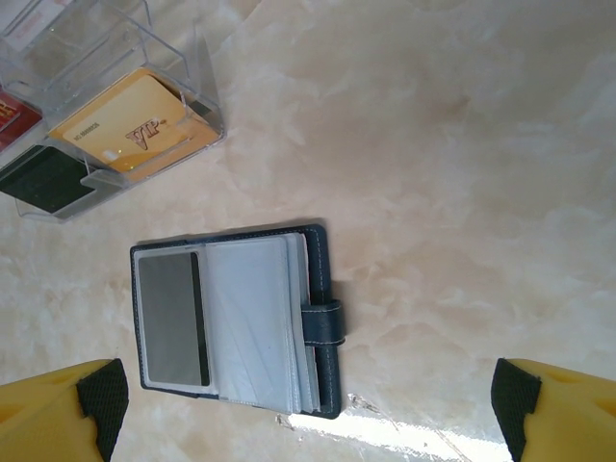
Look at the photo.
To move the grey card @ (171, 319) farther from the middle of the picture, which way would it have to go, right or left?
left
Which way should the camera pan to push the grey card @ (171, 319) further from the centre of the view, left or right?
right
